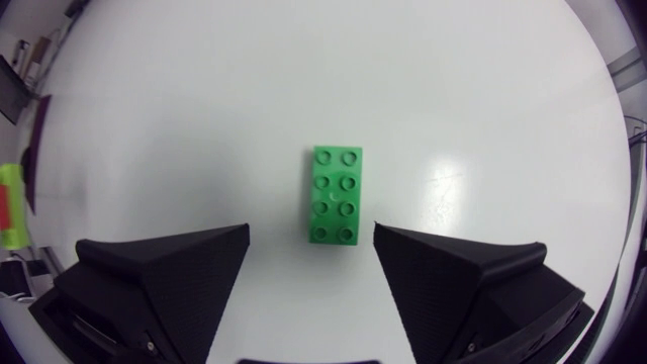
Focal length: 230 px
object width the green brick seen at (336,190):
1.2 inches
lens-to-green brick seen at (336,190) distance:
5.8 inches
